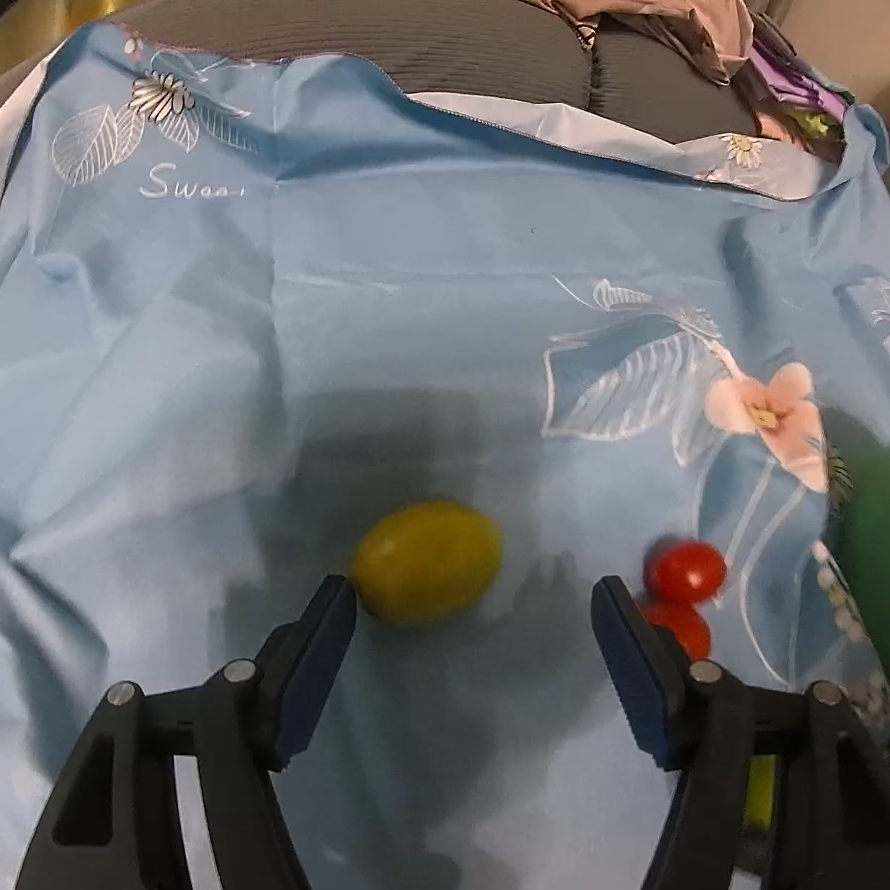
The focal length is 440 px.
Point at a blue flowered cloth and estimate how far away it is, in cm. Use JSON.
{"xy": [261, 310], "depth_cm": 16.3}
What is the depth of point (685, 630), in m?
0.125
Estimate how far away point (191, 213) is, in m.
0.207
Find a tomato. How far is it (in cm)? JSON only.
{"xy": [689, 571], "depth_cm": 13.7}
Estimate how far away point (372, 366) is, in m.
0.152
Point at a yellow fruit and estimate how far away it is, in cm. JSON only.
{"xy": [429, 558], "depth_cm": 11.3}
